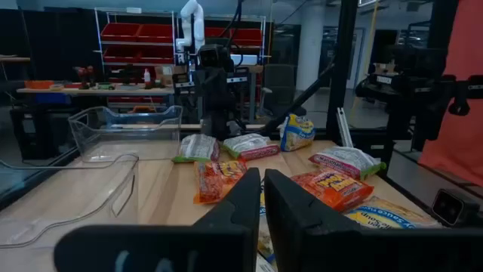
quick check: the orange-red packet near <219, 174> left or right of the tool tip Easy: left.
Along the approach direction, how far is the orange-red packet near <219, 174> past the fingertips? About 34.0 centimetres along the axis.
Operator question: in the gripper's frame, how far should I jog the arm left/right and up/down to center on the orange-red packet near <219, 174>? The gripper should go 5.9 centimetres to the left and 18.1 centimetres down.
